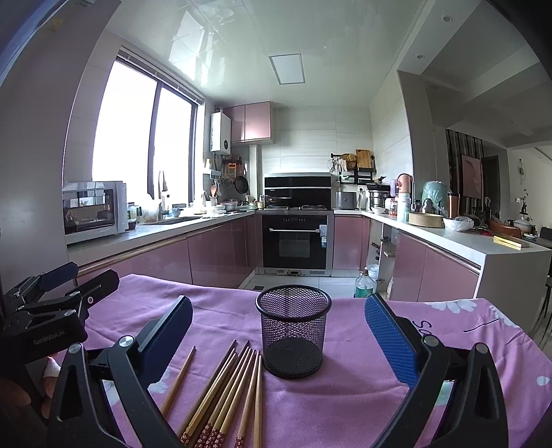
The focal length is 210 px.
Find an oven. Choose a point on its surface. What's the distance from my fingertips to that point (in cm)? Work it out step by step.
Where the fingertips would meet: at (278, 296), depth ≈ 12.9 cm
Oven: at (297, 240), depth ≈ 243.2 cm
Forward = object depth − fingertip depth = 243.2 − 12.9 = 230.3 cm
Right of the fingertips ≈ 23.8 cm
Down from the fingertips ≈ -1.3 cm
Straight-line distance = √(forward² + right² + down²) = √(230.3² + 23.8² + (-1.3)²) = 231.5 cm
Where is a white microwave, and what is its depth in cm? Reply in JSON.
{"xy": [100, 215], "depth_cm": 67.7}
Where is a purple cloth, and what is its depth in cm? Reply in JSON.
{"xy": [344, 405], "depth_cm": 16.8}
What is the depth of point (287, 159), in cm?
281.9
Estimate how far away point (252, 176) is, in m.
2.896
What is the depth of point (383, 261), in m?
1.623
